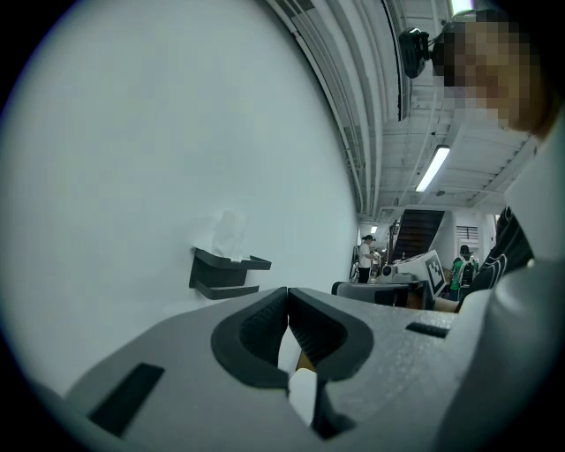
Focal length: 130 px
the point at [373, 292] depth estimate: 14 centimeters.
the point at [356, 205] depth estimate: 316 centimeters.
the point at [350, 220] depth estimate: 234 centimeters.
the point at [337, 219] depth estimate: 141 centimeters.
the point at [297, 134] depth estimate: 62 centimeters.
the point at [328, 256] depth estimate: 119 centimeters.
